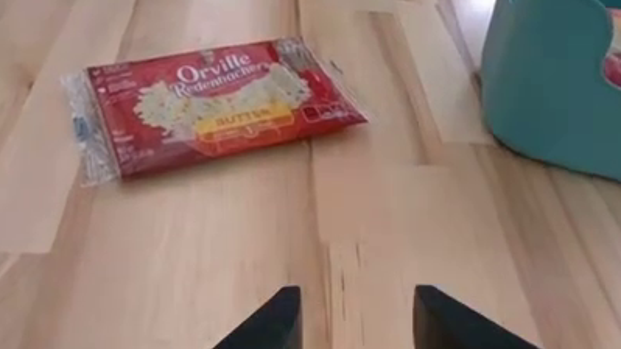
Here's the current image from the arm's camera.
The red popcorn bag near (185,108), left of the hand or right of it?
left
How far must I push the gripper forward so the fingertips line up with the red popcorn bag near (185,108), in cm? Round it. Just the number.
23
